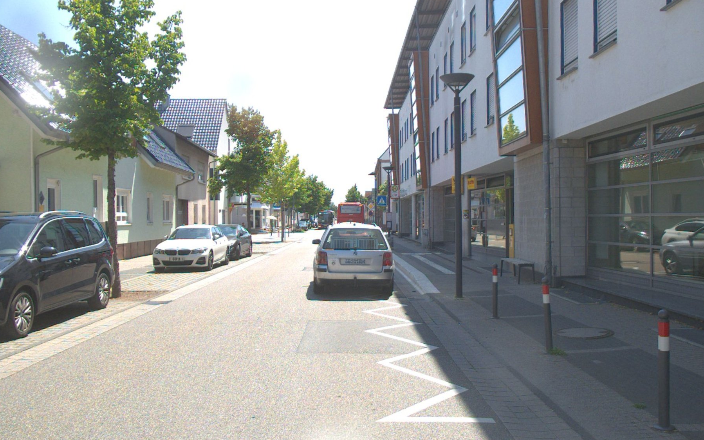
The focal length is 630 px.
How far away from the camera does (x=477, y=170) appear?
22415 millimetres

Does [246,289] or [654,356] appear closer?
[654,356]

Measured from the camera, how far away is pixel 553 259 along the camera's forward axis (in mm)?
13582

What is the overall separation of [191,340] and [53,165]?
13.8 m

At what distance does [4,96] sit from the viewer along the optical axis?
1793cm

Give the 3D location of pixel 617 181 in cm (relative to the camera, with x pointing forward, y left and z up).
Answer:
(1363, -575, 79)

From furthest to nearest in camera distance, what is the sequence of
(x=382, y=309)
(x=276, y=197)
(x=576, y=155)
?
(x=276, y=197)
(x=576, y=155)
(x=382, y=309)

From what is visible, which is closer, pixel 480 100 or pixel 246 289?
pixel 246 289

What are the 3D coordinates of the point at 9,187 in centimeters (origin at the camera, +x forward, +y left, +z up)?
(1846, 995, 90)

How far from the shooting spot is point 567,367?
22.2 feet

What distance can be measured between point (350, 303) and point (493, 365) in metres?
5.21

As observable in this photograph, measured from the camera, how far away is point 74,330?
941cm

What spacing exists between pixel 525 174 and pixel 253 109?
64.8ft

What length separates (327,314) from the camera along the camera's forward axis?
10454 mm

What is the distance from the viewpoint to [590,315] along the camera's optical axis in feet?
31.5

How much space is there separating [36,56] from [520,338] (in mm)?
10454

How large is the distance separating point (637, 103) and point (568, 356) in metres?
4.50

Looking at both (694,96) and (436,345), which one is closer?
(436,345)

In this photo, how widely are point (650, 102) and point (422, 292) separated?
638 cm

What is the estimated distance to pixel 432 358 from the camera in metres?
7.34

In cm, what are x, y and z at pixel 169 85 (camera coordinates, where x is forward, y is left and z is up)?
(1430, 411, 289)

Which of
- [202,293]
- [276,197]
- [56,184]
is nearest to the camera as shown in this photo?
[202,293]

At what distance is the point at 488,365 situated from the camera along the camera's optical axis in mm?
6978
